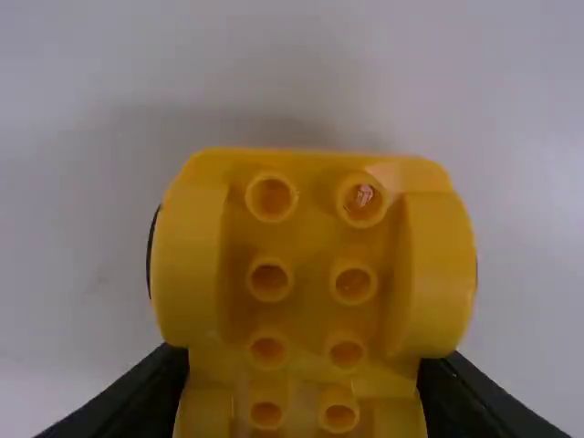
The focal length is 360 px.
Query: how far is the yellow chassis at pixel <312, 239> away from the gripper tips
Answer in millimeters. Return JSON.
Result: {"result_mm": 42}
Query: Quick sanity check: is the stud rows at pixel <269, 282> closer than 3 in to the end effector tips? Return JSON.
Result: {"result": true}
